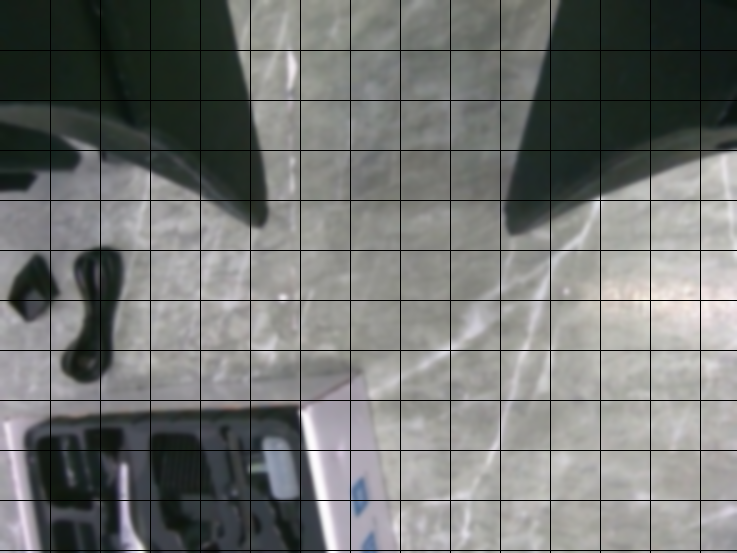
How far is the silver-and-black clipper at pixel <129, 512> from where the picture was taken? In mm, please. ~285 mm
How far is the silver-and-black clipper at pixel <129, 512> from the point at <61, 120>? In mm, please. ~301 mm
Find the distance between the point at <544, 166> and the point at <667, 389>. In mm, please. ~143 mm
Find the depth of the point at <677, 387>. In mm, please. ~197 mm
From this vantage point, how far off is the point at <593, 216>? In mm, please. ~206 mm
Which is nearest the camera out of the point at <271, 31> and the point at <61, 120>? the point at <61, 120>
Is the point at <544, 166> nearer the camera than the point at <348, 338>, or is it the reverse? the point at <544, 166>
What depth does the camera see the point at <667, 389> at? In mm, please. ~199 mm
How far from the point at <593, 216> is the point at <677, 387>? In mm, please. ~84 mm
